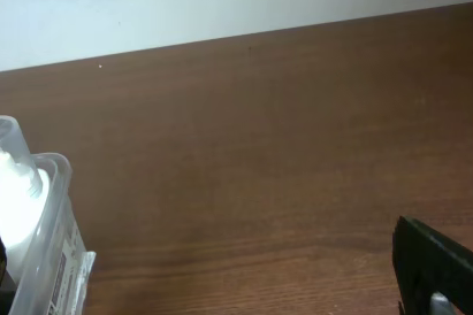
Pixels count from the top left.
Operator: Quick one: lateral offset from the jaws to the white bottle seen at (16, 190)?
Robot: 0.091 meters to the left
Operator: How far should I advance the hand so its fingertips are level with the white bottle seen at (16, 190)?
Robot: approx. 0.093 meters
